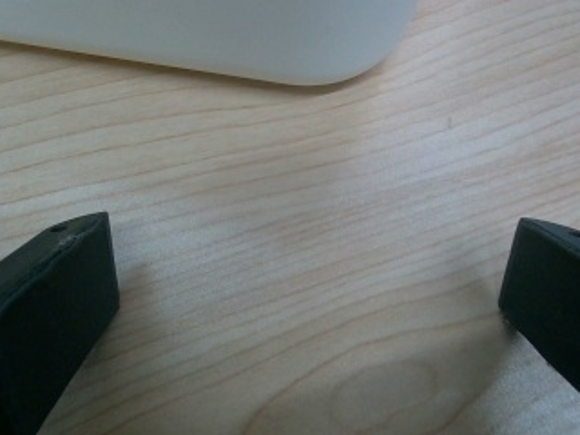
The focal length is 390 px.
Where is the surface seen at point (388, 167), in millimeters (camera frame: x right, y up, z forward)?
(28, 14, 114)

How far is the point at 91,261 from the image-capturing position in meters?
0.075

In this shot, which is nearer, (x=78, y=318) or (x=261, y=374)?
(x=78, y=318)

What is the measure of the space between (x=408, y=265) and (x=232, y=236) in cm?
4.6

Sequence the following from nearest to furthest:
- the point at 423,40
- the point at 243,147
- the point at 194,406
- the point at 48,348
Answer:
1. the point at 48,348
2. the point at 194,406
3. the point at 243,147
4. the point at 423,40

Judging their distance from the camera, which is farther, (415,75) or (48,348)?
(415,75)

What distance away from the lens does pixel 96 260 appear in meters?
0.076

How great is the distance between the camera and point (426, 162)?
11.6cm

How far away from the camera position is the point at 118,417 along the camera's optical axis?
87 millimetres

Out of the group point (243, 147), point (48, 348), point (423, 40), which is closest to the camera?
point (48, 348)

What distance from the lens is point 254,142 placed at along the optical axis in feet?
0.377

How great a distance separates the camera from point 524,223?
0.271 ft

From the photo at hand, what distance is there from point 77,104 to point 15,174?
28 millimetres

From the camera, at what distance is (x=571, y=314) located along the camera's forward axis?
0.238ft

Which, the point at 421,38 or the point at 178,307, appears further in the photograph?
the point at 421,38

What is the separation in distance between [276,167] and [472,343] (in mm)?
68

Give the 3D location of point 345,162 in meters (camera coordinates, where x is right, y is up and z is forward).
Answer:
(0.016, 0.016, 0.114)

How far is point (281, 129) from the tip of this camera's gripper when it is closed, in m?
0.035

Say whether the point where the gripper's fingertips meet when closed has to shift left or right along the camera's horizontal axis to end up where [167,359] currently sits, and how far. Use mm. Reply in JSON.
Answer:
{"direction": "left", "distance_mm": 33}

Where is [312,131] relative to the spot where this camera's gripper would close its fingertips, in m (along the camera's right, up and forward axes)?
(0.002, 0.033, 0.004)

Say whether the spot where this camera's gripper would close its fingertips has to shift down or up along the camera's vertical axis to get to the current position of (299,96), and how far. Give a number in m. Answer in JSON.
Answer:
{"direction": "up", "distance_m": 0.045}

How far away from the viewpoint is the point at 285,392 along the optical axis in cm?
9.1

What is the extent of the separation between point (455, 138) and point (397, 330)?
0.060 meters

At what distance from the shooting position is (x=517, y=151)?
4.69 inches

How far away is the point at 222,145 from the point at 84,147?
4.0 centimetres

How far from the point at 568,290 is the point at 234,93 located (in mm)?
99

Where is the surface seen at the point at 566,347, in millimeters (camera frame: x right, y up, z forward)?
(51, -24, 74)
